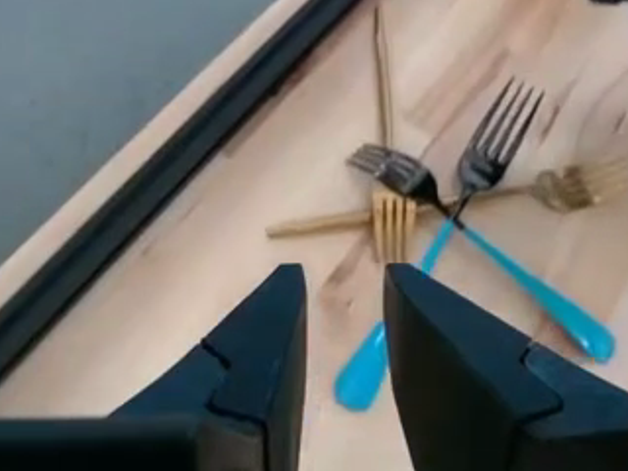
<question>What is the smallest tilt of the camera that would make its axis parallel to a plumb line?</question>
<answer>24 degrees</answer>
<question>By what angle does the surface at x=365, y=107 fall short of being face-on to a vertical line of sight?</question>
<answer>0 degrees</answer>
